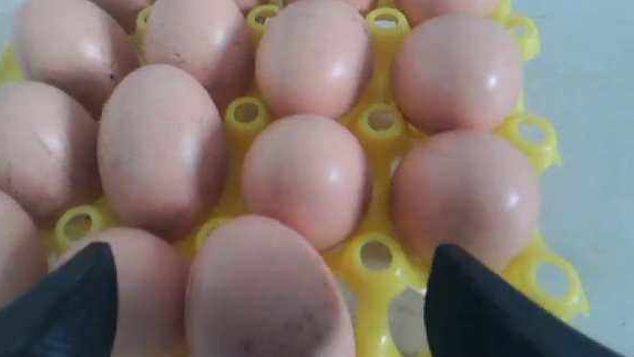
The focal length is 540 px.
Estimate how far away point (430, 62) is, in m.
0.179
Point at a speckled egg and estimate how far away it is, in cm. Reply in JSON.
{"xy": [267, 318], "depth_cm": 13.1}
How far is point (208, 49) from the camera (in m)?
0.195
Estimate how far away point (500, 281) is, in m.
0.100
